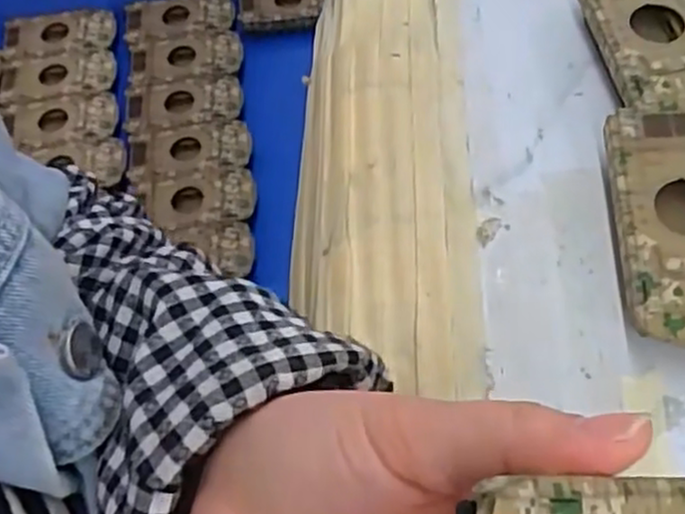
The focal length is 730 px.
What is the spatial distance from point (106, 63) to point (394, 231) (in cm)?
47.7

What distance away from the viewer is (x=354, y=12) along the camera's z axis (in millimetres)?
367

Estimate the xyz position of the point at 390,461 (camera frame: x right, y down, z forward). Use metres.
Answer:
(0.012, 0.046, 0.167)

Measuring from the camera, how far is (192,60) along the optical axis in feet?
2.18

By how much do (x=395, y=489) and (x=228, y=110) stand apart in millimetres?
513

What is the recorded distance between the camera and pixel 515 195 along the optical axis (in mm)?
302

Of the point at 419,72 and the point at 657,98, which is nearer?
the point at 657,98

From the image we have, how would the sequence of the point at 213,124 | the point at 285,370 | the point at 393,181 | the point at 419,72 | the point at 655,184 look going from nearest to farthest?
the point at 285,370
the point at 655,184
the point at 393,181
the point at 419,72
the point at 213,124

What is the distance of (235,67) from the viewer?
2.150ft

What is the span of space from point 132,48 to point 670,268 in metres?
0.56

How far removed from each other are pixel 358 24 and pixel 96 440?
0.757 ft

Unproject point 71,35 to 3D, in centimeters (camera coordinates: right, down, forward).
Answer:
(-24.5, -20.6, 69.7)

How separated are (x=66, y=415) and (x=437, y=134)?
0.19 m

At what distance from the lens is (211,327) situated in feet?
0.72

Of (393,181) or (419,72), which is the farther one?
(419,72)

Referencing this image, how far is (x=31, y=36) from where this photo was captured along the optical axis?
0.70 m

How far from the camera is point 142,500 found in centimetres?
19.7

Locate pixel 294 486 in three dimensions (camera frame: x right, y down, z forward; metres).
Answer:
(-0.010, 0.054, 0.180)

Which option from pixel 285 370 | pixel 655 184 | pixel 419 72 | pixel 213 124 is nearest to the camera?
pixel 285 370

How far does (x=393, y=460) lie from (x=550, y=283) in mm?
141

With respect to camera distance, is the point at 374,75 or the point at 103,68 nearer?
the point at 374,75

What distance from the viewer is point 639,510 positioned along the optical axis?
0.481 feet

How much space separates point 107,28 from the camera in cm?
69.8
